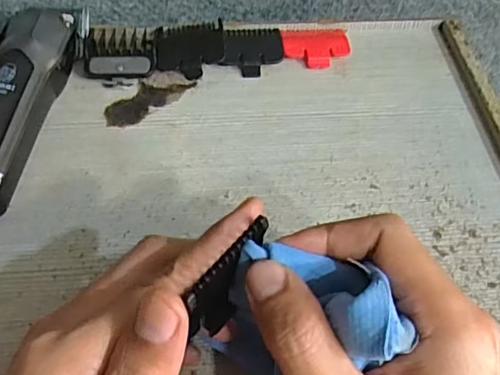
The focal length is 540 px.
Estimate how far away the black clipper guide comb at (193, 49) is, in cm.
37.6
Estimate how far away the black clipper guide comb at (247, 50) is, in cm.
38.6
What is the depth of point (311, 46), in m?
0.386
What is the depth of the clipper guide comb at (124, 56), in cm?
38.1
